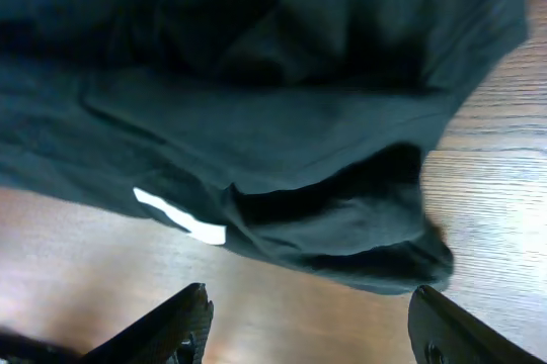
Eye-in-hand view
Q: how far do the fingers have to go forward to get to the dark cloth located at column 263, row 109
A: Approx. 6.5 cm.
Q: What's the horizontal offset of the dark cloth from the tool tip in this view?
A: Roughly 1.9 cm to the left.
Q: in gripper frame, up/down to the dark cloth?
A: Move 4.1 cm up.
